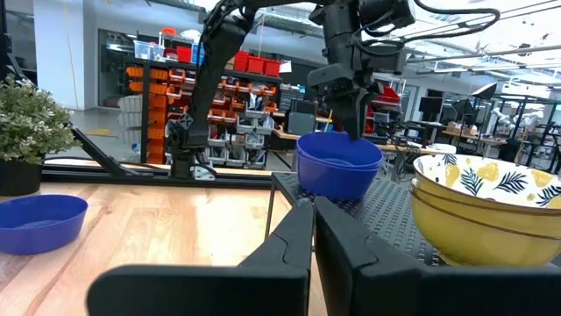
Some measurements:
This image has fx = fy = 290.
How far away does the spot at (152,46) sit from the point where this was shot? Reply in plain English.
The depth of the spot at (152,46) is 259.5 cm.

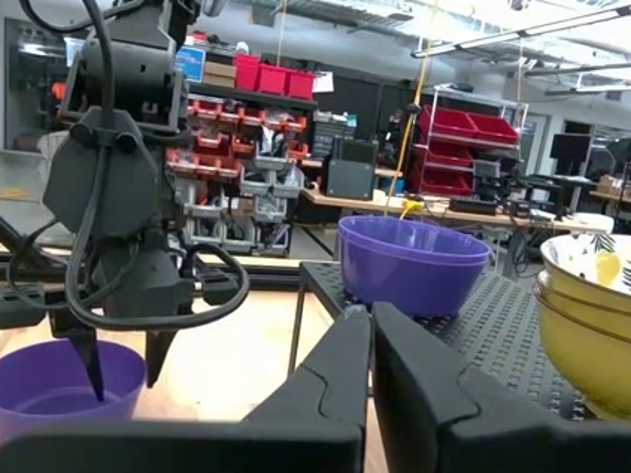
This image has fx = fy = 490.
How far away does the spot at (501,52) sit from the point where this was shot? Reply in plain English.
The depth of the spot at (501,52) is 499.3 cm.

